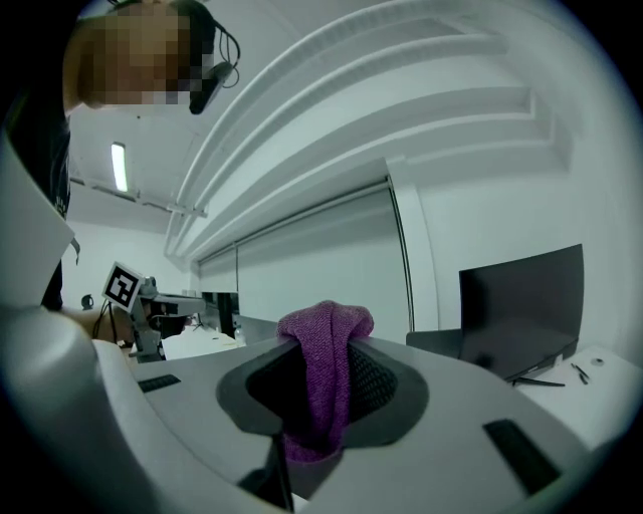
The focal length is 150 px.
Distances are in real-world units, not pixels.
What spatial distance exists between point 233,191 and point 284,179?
2.004ft

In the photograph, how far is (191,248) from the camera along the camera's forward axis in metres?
2.279

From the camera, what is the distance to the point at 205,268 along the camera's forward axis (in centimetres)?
240.3

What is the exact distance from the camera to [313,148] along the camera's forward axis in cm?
79.0

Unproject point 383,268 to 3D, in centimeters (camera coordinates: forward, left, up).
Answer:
(81.6, -33.0, -6.8)

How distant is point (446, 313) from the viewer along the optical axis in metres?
0.476

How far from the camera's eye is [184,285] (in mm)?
2596

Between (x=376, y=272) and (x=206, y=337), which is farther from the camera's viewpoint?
(x=206, y=337)

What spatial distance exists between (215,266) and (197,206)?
1.231 meters

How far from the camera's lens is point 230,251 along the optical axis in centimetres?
182.5

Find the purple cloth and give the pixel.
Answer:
[322, 376]

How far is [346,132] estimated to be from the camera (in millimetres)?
684

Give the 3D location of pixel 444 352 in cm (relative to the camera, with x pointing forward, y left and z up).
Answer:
(40.4, -43.1, -34.7)

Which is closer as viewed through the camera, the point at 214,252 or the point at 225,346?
the point at 225,346

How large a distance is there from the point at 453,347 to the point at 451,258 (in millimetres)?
332

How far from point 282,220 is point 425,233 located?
1057mm

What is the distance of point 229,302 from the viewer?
1.782 m

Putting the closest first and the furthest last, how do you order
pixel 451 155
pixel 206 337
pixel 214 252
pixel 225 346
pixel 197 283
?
pixel 451 155 < pixel 225 346 < pixel 206 337 < pixel 214 252 < pixel 197 283
